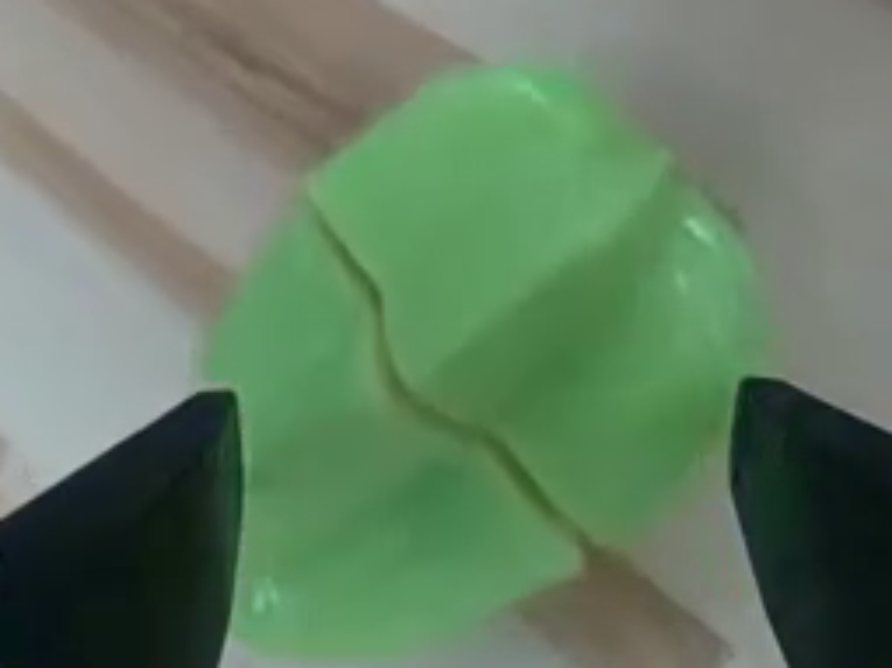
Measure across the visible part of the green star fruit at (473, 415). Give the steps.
True size ≈ 4.8 cm
Edge pixels: (298, 197), (582, 552)
Size in the image = √((582 - 298)² + (552 - 197)²) = 455 px
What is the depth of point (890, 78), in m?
0.14
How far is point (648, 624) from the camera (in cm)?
14.1
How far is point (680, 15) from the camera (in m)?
0.15
